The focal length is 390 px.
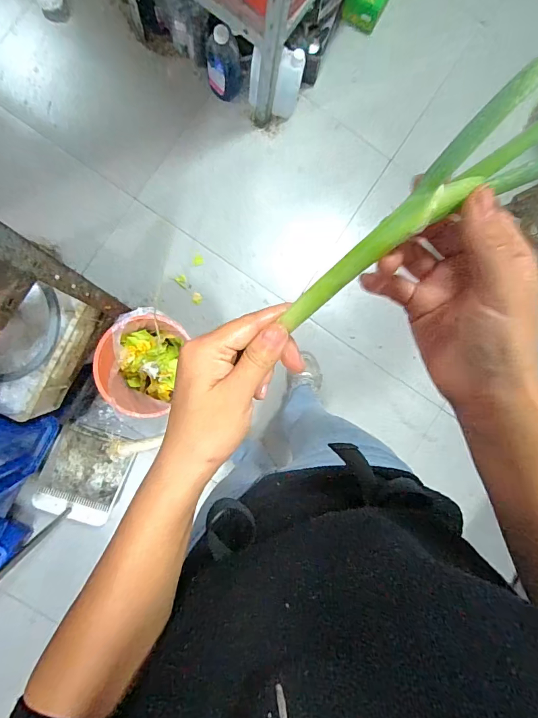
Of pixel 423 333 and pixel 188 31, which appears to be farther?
pixel 188 31

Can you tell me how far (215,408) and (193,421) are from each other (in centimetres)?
1.5

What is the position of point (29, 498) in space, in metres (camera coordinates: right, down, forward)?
(-0.684, 0.397, 1.116)

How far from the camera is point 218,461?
233mm

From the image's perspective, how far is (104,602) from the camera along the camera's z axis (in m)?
0.237

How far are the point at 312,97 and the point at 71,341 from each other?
1.091 m

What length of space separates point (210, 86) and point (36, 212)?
0.668 meters

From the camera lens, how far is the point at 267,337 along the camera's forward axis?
231 millimetres

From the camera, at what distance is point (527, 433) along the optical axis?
211 mm

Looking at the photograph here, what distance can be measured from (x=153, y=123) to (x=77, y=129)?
234 mm

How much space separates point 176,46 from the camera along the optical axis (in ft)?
3.944

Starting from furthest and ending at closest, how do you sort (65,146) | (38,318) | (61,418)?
(65,146), (61,418), (38,318)

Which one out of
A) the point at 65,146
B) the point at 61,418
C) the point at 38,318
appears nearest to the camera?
the point at 38,318

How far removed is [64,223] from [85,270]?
160 millimetres

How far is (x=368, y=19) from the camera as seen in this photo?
4.126ft

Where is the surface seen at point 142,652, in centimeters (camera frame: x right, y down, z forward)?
(-7.9, 18.3, 24.3)

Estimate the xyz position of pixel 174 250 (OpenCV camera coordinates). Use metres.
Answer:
(-0.293, -0.339, 1.218)

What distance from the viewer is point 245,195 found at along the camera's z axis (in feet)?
4.092

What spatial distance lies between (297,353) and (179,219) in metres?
1.101

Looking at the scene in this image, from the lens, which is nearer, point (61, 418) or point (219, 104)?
point (61, 418)

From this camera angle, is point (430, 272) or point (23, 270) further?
point (23, 270)

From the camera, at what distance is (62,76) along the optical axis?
1.232m

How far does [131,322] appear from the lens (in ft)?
3.107
